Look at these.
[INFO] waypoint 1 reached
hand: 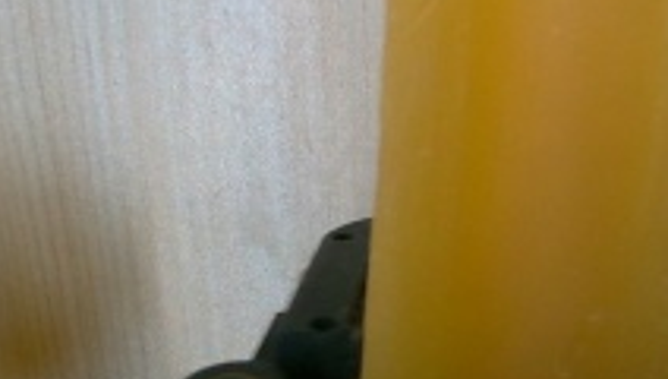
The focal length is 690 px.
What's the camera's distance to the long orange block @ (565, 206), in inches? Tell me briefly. 2.2 inches.
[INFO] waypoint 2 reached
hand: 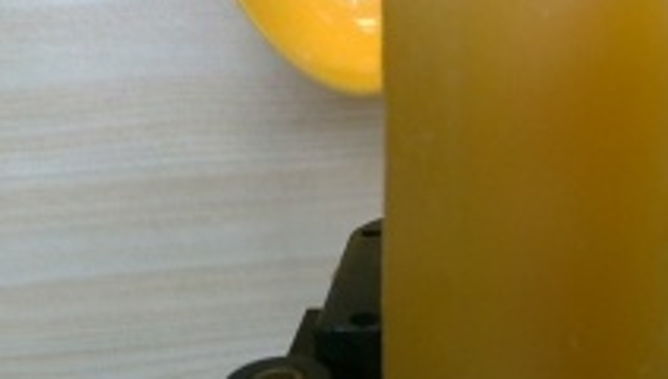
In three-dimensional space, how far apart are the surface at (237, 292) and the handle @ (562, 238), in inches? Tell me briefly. My estimate is 6.8 inches.
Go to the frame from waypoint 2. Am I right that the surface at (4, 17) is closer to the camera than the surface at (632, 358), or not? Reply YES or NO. NO
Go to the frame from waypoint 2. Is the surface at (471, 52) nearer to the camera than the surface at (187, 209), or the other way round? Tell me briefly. It's the surface at (471, 52).
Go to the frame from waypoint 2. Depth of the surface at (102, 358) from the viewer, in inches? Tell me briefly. 8.8 inches.
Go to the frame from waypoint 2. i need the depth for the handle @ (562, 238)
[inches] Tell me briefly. 2.2 inches or so.
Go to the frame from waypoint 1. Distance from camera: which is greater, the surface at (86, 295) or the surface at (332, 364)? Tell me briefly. The surface at (86, 295), by depth.
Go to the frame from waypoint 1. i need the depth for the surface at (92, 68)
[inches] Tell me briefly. About 5.1 inches.
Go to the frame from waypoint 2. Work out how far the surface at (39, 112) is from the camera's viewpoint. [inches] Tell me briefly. Roughly 8.6 inches from the viewpoint.
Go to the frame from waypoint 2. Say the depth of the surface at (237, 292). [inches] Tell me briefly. Approximately 8.7 inches.
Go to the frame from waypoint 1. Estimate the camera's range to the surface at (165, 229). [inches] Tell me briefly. 5.3 inches or so.
